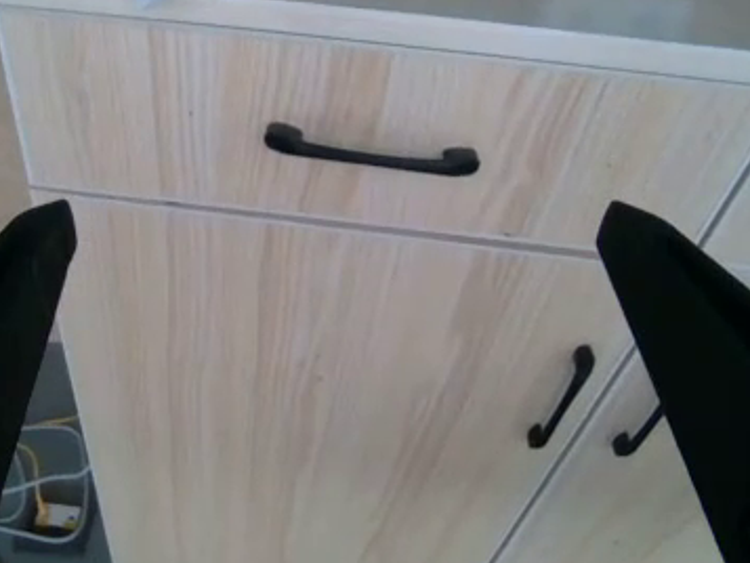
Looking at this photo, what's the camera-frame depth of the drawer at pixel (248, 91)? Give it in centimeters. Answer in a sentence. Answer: Looking through the camera, the drawer at pixel (248, 91) is about 39.2 centimeters away.
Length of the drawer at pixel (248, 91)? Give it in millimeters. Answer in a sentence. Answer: The longest visible dimension of the drawer at pixel (248, 91) is 427 millimeters.
